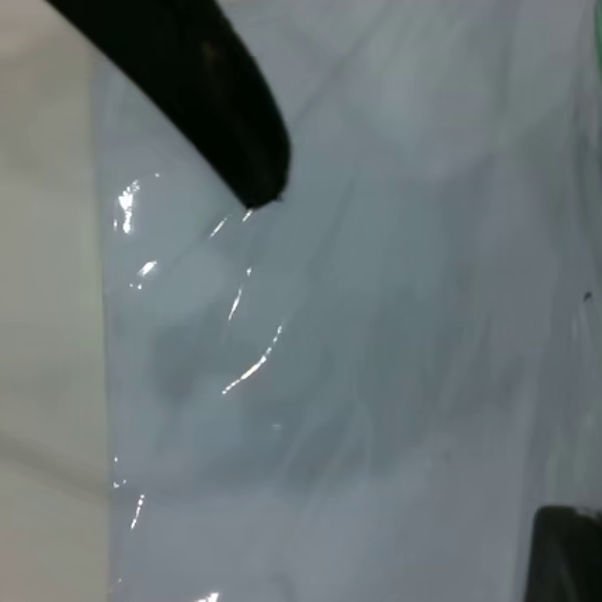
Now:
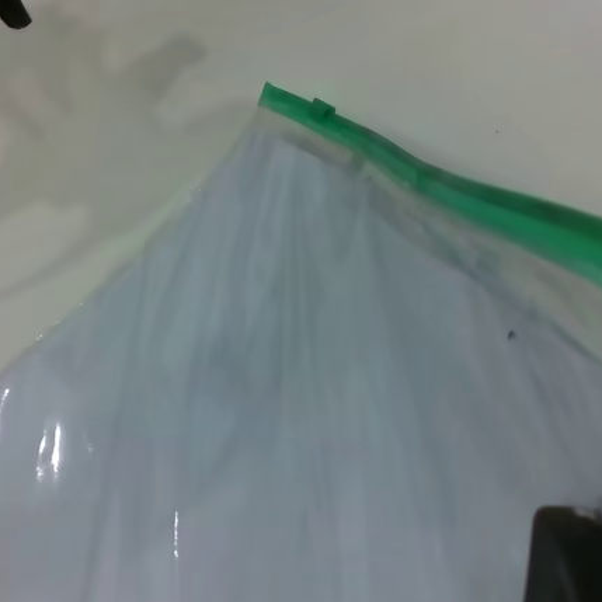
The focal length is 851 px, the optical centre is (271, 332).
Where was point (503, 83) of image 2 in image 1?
out of view
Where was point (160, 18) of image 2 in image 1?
out of view
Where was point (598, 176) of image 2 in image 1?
out of view
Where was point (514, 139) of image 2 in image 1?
out of view
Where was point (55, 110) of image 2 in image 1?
out of view
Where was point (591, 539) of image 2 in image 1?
on the gripper
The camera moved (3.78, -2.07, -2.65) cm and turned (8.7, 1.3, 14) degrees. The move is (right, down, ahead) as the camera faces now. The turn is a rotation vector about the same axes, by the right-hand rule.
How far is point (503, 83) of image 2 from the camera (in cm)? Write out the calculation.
Match in image 1: out of view, so can't triangulate
Depth ≈ 35.2 cm
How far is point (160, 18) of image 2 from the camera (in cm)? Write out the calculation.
Match in image 1: out of view, so can't triangulate
Depth ≈ 43.5 cm
